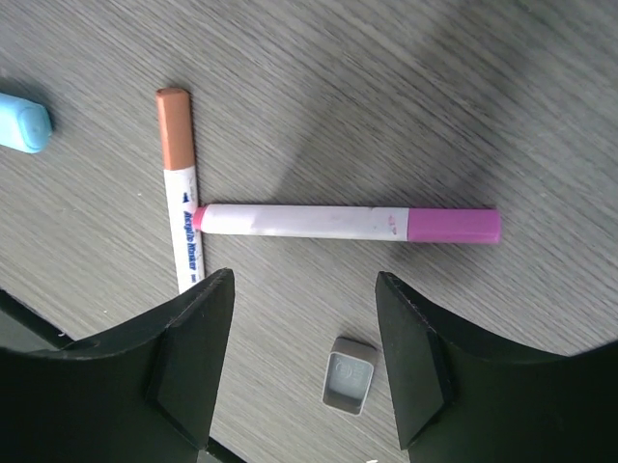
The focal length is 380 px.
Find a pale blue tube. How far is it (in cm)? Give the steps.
Location: (24, 120)
Opposite edges: (16, 149), (28, 101)
Span in the image = sqrt((28 - 16)^2 + (149 - 101)^2) = 49 px
Physical span: about 2.2 cm
Depth = focal length * physical span / span in the image = 380 * 2.2 / 49 = 17.1 cm
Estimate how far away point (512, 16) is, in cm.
10.3
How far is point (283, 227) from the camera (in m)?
0.154
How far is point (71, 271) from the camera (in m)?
0.234
